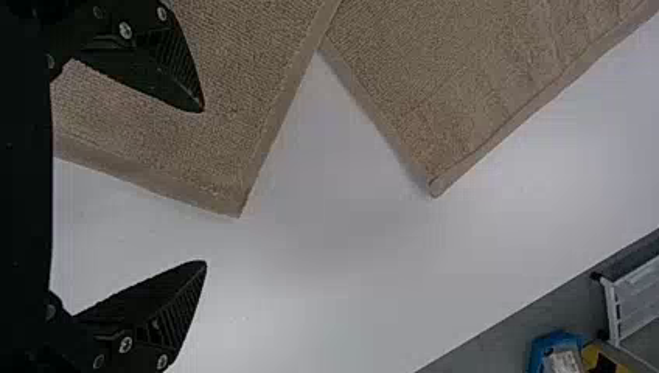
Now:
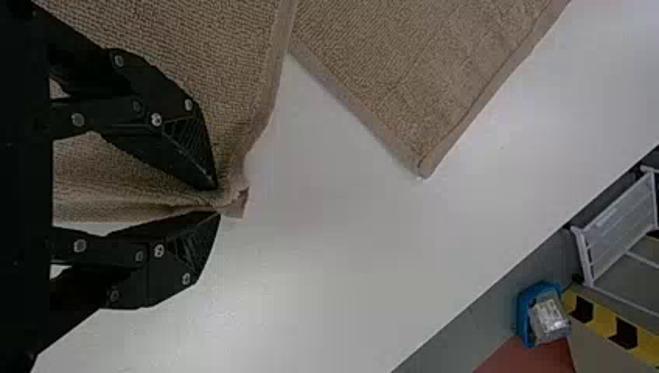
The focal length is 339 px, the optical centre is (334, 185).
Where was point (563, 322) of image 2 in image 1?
out of view
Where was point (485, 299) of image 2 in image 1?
[497, 337]
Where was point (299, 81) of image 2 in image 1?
[327, 90]
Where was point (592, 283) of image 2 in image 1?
[618, 343]
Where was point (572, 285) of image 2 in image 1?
[596, 340]
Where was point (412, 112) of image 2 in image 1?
[430, 132]
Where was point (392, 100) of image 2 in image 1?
[413, 118]
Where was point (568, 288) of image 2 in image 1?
[590, 343]
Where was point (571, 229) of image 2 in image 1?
[600, 280]
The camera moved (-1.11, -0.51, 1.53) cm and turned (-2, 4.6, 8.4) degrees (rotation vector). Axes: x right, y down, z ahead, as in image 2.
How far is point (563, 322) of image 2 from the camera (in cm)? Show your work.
Match in image 1: out of view, so can't triangulate
Depth by eye: about 163.9 cm
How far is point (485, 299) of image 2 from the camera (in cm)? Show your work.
Match in image 1: (497, 337)
Lens distortion: small
Corrected for the turn = (497, 337) rotated by (2, -4.6, -8.4) degrees = (481, 296)
Shift in x = 481 - 485 = -4 px, too small to triangulate
Depth by eye: about 158.6 cm
